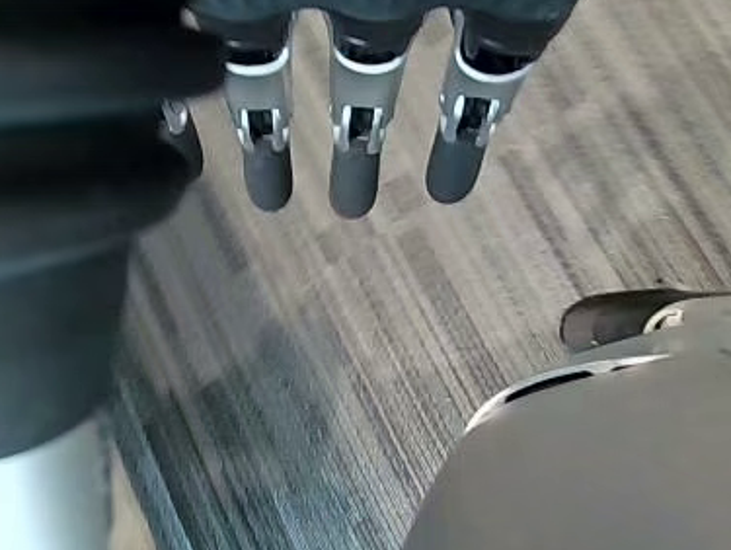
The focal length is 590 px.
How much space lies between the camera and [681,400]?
0.146m

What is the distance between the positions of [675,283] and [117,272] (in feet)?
1.806

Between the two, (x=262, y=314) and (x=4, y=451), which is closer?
(x=4, y=451)

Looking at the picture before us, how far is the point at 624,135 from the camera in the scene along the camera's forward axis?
55.4 centimetres

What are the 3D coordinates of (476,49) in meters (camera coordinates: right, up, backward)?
(0.021, 0.043, -0.121)

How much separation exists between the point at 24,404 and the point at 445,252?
1.773ft

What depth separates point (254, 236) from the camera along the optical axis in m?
0.648

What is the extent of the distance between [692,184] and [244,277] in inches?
16.99

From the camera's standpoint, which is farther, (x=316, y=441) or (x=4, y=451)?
(x=316, y=441)

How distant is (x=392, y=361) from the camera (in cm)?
58.9

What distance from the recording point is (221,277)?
0.653 m

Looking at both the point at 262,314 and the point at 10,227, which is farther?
the point at 262,314

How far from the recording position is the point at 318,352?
0.613 metres

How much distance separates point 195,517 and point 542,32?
0.644m

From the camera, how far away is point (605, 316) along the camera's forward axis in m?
0.498

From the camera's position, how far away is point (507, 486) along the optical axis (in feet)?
0.424

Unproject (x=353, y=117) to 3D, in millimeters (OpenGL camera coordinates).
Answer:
(-3, 40, -156)

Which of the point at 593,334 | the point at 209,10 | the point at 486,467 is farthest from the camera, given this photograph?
the point at 593,334

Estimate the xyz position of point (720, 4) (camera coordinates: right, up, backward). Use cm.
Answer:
(29.5, 22.4, -54.3)

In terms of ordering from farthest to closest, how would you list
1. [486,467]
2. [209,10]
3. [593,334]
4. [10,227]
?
[593,334], [486,467], [209,10], [10,227]

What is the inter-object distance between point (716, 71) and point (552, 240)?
187 millimetres

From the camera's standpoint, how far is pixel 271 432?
0.619 m

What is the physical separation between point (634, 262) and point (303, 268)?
31.2 cm
